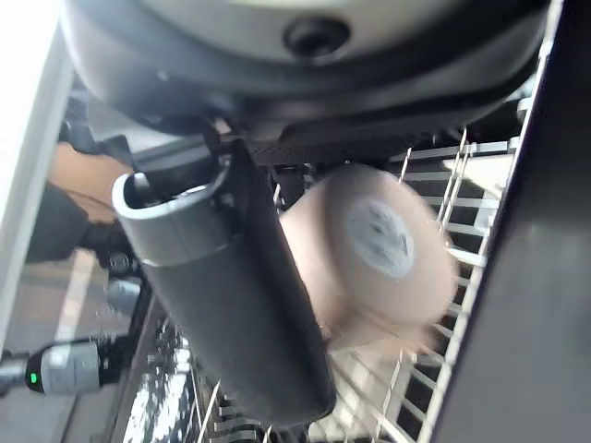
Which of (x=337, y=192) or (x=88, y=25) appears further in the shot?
(x=337, y=192)

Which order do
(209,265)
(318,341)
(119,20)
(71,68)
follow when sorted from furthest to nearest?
(71,68)
(318,341)
(209,265)
(119,20)

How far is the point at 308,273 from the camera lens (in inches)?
4.07

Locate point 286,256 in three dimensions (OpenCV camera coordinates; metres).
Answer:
(-0.002, 0.007, 0.078)

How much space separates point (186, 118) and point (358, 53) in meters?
0.04

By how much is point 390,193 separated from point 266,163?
0.201 ft

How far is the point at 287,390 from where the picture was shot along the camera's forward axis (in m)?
0.09

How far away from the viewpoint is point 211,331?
7.4cm

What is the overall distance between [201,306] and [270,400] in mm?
42

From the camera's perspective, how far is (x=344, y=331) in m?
0.10

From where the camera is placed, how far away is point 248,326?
75 millimetres

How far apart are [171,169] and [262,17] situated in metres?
0.04

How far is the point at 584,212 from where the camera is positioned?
14.8 cm

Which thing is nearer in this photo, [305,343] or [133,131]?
[133,131]

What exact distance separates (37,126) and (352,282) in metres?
0.27

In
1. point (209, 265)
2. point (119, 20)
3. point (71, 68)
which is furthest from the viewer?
point (71, 68)

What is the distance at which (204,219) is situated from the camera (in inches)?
2.46

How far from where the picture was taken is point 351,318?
10.3cm

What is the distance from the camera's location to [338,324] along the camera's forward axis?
0.10 metres

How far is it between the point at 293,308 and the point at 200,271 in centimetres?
2.8

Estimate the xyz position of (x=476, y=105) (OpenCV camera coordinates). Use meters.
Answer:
(0.040, -0.027, 0.061)

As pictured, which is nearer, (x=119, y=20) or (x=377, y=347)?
(x=119, y=20)

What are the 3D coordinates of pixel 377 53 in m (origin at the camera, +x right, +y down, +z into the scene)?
(0.015, -0.033, 0.052)
